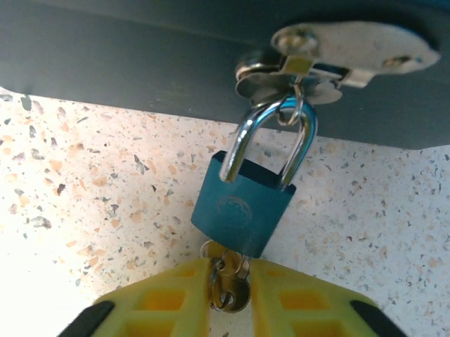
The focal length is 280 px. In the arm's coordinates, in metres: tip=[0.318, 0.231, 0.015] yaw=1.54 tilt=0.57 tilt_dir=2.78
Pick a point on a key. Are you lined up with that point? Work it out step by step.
Key: at (225, 280)
Spot straight below the gripper: (229, 272)
Offset right in the image: about -0.001 m
Offset up in the image: about -0.003 m
Image right, in the arm's axes = (cos(yaw), sin(yaw)) = (cos(1.54), sin(1.54)) = (0.031, 1.000)
Image up, in the arm's axes = (-sin(yaw), cos(yaw)) = (-1.000, 0.031)
Move = offset right * image right + offset up * image up = -0.001 * (0.031, 1.000) + (-0.003) * (-1.000, 0.031) = (0.003, -0.001) m
New position = tip + move = (0.318, 0.231) + (0.003, -0.001) = (0.321, 0.230) m
Length of the move = sqrt(0.003^2 + (-0.001)^2) = 0.003 m
Lined up (within 0.02 m)? 0.003 < 0.02, so yes
